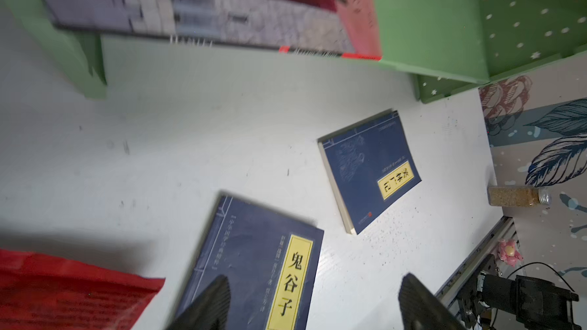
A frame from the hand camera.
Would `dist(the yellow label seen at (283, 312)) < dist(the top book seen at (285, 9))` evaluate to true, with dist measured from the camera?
no
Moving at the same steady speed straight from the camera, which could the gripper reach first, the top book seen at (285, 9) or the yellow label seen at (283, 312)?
the top book
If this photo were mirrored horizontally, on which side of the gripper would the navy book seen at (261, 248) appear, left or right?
right
